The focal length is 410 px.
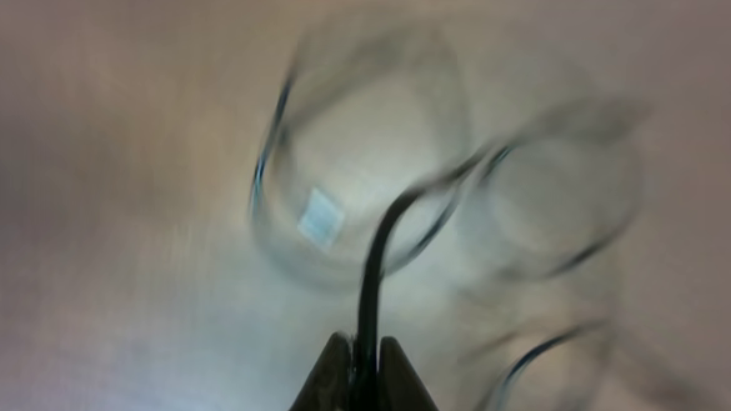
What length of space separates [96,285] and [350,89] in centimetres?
21.3

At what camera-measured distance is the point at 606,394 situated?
27.1cm

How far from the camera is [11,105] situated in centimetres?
27.5

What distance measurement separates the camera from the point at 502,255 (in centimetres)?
27.9

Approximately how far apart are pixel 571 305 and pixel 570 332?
0.019 meters

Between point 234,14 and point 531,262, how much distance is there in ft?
0.896

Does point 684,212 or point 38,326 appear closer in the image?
point 38,326

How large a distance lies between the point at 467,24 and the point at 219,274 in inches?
9.82

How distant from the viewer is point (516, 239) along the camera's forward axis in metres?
0.280

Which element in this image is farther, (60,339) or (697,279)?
(697,279)

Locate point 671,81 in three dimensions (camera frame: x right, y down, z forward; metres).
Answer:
(0.231, -0.093, 0.298)

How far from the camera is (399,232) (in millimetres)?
277

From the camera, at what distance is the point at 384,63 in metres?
0.290

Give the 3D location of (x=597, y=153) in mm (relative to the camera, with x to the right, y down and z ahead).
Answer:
(169, -38, 290)

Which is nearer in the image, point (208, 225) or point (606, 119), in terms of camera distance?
point (208, 225)

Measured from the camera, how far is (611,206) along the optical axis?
0.286 m

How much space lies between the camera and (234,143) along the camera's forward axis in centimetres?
27.9

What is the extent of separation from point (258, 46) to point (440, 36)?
0.131 metres

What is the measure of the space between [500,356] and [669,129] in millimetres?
210

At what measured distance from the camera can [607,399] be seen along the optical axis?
271mm

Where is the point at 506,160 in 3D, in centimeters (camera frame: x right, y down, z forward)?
(10.0, -3.2, 28.6)
